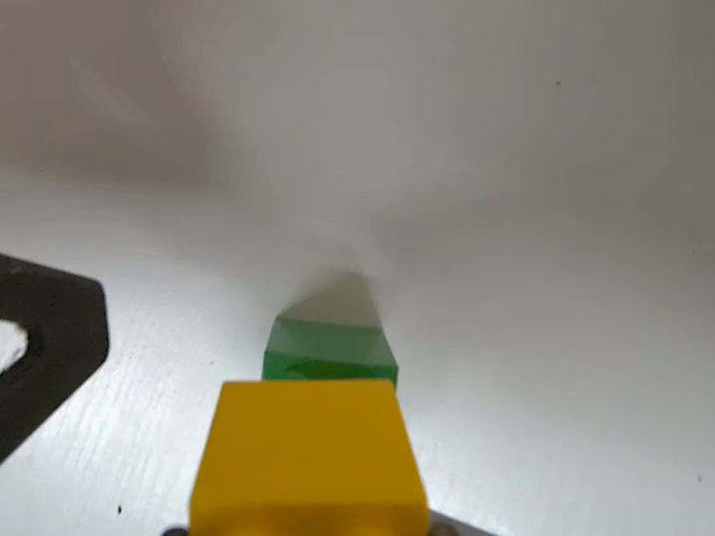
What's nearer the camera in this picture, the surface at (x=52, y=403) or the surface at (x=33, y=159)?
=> The surface at (x=52, y=403).
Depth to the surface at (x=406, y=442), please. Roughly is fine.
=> 10 centimetres.
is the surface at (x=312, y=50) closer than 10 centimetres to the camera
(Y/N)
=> N.
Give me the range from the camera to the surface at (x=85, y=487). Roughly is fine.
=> 19 centimetres.
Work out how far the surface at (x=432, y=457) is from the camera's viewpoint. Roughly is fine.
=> 20 centimetres.
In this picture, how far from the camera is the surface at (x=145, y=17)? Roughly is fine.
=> 18 centimetres.
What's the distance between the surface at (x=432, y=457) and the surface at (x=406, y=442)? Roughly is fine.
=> 10 centimetres.
